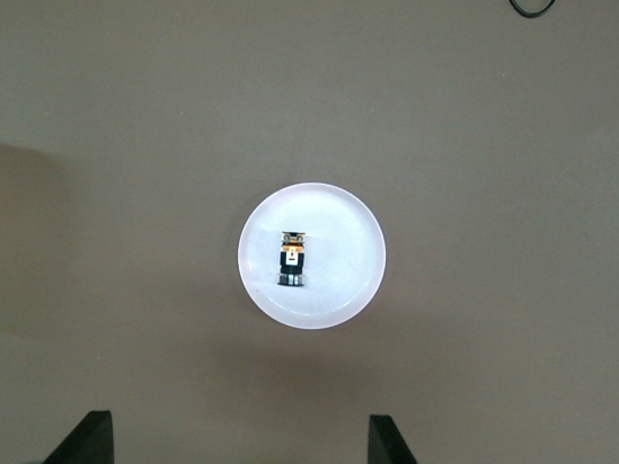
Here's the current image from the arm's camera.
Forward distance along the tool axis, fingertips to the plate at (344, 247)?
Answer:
39.3 cm
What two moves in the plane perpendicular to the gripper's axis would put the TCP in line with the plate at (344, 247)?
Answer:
right by 10.4 cm, up by 3.9 cm
